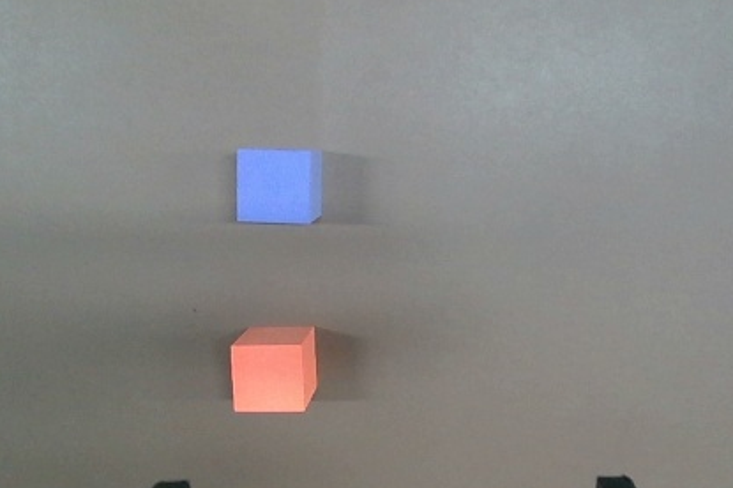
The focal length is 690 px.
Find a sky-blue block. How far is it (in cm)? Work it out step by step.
Pixel: (278, 181)
Opposite edges: (279, 151), (279, 223)
Size in the image = 223 - 151 = 72 px
Physical size ≈ 5.9 cm
Distance from the camera = focal length * physical size / size in the image = 690 * 5.9 / 72 = 56.5 cm
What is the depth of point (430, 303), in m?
0.637
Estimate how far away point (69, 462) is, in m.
0.665
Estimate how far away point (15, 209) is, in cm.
62.7
